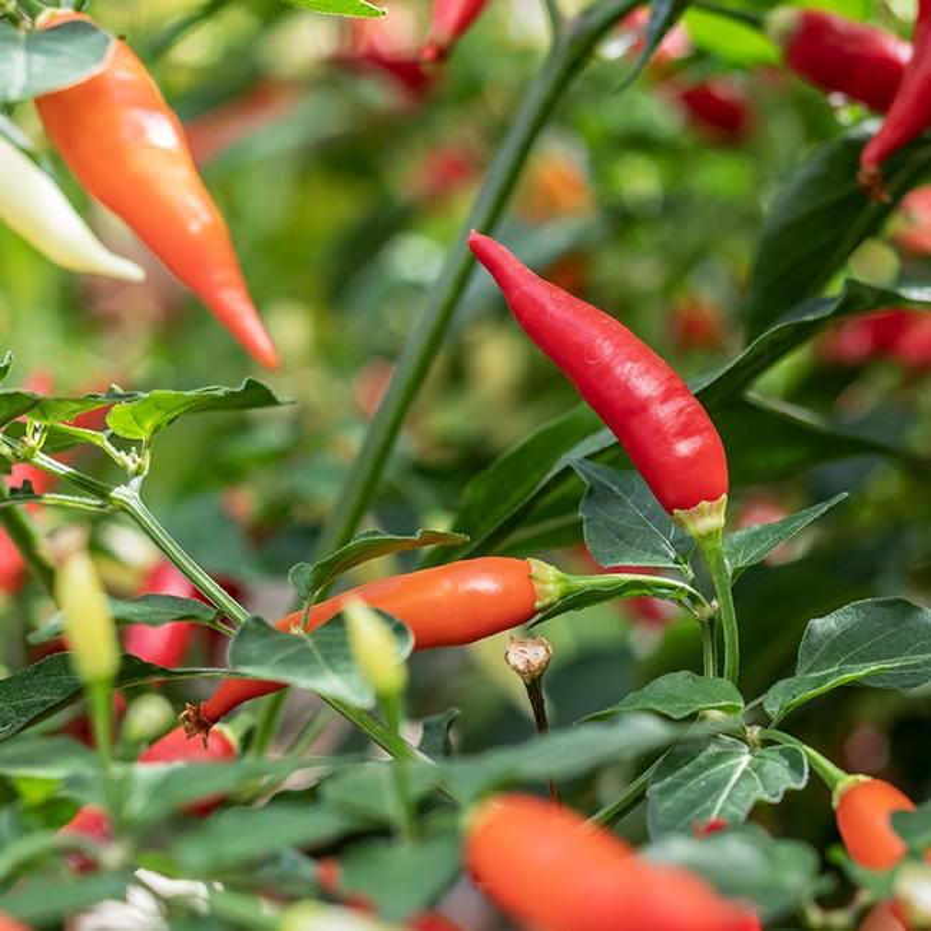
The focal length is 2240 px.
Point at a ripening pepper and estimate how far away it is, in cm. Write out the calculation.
Pixel: (421, 610)
Endpoints: (184, 716), (547, 567)
Apparent size = sqrt((547 - 184)^2 + (716 - 567)^2) = 392 px
Physical size ≈ 5.0 cm
Distance = focal length * physical size / apparent size = 2240 * 5.0 / 392 = 28.6 cm
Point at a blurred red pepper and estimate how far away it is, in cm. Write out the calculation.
Pixel: (151, 182)
Endpoints: (42, 19), (274, 368)
Apparent size = sqrt((274 - 42)^2 + (368 - 19)^2) = 419 px
Physical size ≈ 5.9 cm
Distance = focal length * physical size / apparent size = 2240 * 5.9 / 419 = 31.5 cm
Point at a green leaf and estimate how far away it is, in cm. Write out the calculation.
Pixel: (557, 755)
Endpoints: (449, 781), (678, 726)
Apparent size = sqrt((678 - 449)^2 + (781 - 726)^2) = 236 px
Physical size ≈ 2.4 cm
Distance = focal length * physical size / apparent size = 2240 * 2.4 / 236 = 22.8 cm
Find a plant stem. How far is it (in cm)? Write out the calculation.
Pixel: (724, 600)
Endpoints: (711, 533), (735, 683)
Apparent size = sqrt((735 - 711)^2 + (683 - 533)^2) = 152 px
Physical size ≈ 1.9 cm
Distance = focal length * physical size / apparent size = 2240 * 1.9 / 152 = 28.0 cm
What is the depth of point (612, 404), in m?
0.297
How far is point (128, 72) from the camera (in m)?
0.311
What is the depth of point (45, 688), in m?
0.285
